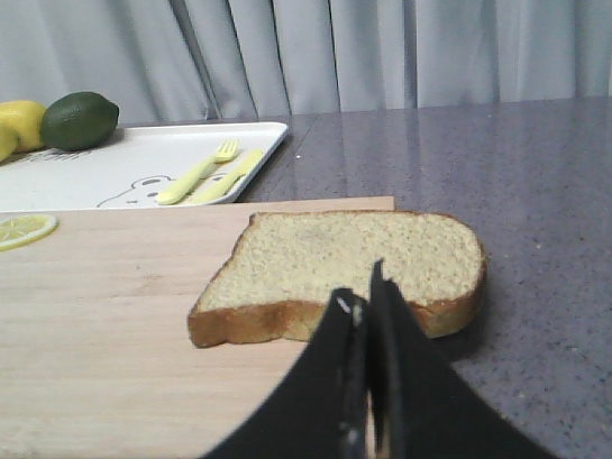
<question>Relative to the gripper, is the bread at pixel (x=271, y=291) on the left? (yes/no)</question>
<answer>yes</answer>
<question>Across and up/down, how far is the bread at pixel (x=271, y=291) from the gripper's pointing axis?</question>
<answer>0.046 m to the left; 0.077 m down</answer>
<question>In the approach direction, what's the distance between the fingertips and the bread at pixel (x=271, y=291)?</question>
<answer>roughly 0.136 m</answer>
